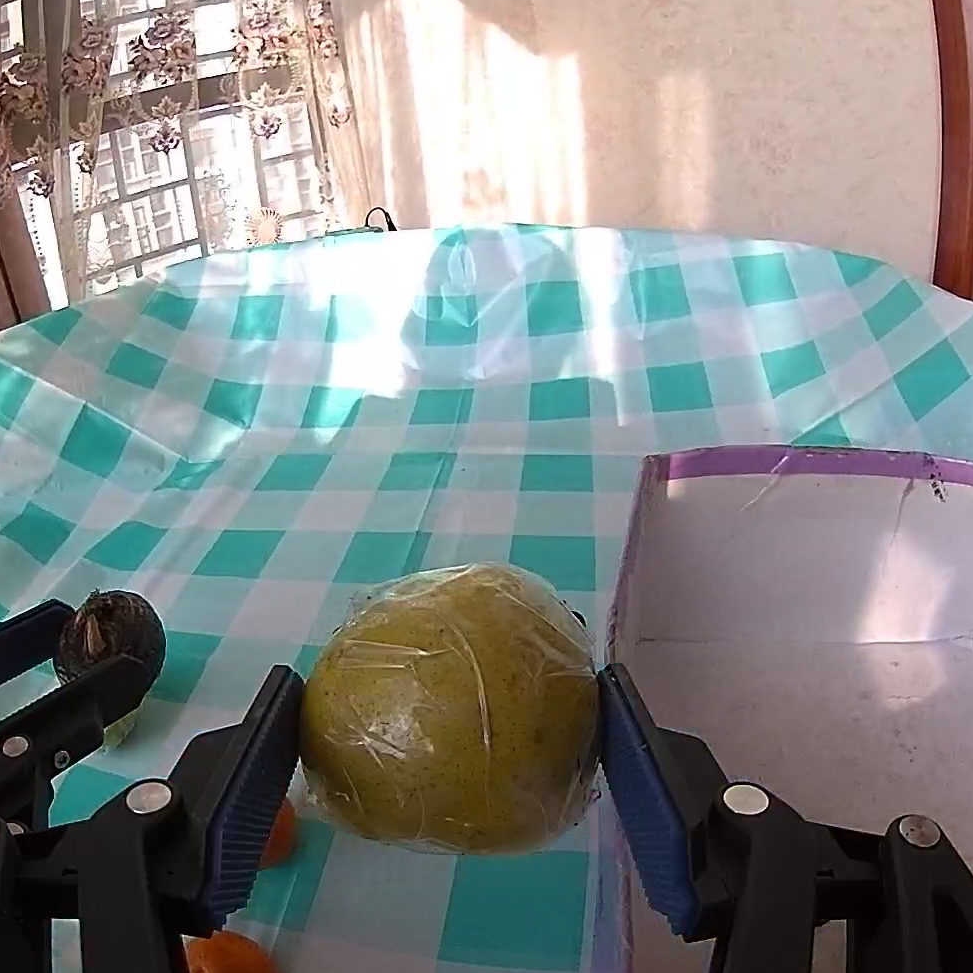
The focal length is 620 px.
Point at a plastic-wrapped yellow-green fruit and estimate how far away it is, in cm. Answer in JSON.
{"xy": [448, 709], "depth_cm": 9.8}
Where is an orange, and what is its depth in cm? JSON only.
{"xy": [232, 971], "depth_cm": 17.3}
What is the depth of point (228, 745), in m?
0.089
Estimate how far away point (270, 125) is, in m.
1.134
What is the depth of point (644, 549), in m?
0.288
